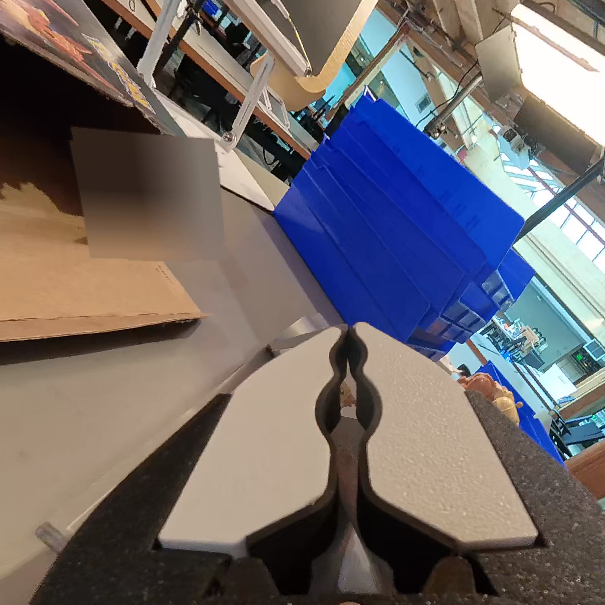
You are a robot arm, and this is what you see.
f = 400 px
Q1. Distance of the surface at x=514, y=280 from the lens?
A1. about 56 cm

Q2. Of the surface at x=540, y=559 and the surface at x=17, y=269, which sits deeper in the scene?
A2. the surface at x=17, y=269

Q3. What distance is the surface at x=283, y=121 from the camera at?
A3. about 209 cm

